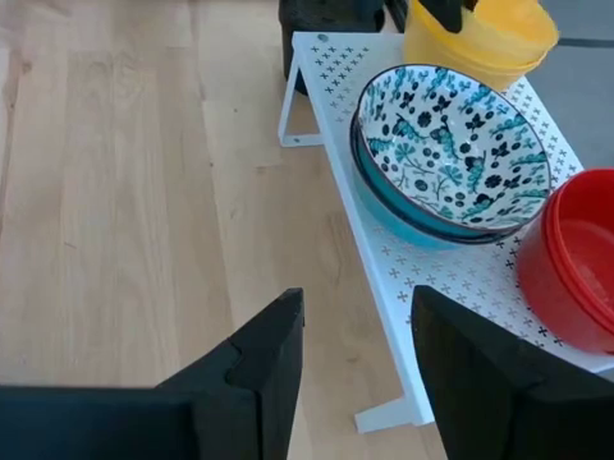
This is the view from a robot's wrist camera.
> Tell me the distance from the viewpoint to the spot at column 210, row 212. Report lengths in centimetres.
approximately 40.7 cm
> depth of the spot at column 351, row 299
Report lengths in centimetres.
approximately 39.0 cm
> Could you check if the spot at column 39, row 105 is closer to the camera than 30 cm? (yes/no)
no
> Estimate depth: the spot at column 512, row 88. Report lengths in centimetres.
approximately 37.4 cm
